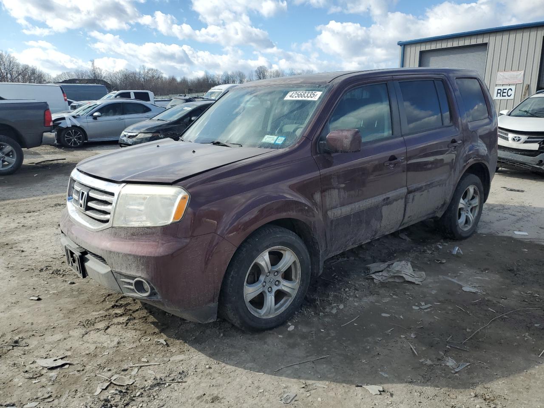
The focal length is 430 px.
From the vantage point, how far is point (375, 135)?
3.87 metres

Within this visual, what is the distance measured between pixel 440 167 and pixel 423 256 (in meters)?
0.99

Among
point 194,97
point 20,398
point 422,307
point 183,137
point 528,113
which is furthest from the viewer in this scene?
point 194,97

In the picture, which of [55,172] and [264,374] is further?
[55,172]

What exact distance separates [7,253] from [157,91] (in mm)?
61677

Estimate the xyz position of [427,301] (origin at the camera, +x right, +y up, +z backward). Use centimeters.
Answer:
(134, -84, -371)

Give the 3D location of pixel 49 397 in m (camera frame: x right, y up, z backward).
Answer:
(-1.32, -1.14, -2.54)

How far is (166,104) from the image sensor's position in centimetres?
2494

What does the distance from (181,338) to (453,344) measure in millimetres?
1963

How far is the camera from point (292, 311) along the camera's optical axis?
11.0 feet

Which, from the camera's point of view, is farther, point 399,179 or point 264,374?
point 399,179

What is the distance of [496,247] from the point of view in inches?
196

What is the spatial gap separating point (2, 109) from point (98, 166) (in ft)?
24.9

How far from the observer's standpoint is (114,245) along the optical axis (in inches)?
109

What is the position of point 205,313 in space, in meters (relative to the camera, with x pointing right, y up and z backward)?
(-0.44, -0.73, -2.86)

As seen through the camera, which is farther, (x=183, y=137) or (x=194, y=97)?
(x=194, y=97)

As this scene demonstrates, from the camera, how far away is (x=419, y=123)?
14.1 feet

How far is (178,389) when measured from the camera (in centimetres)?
263

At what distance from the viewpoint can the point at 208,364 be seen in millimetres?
2865

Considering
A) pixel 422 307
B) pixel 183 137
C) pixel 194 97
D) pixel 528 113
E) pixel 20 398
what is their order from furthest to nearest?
pixel 194 97, pixel 528 113, pixel 183 137, pixel 422 307, pixel 20 398

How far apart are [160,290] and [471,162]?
150 inches

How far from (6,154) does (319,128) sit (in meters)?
8.71

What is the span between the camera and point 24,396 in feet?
8.36
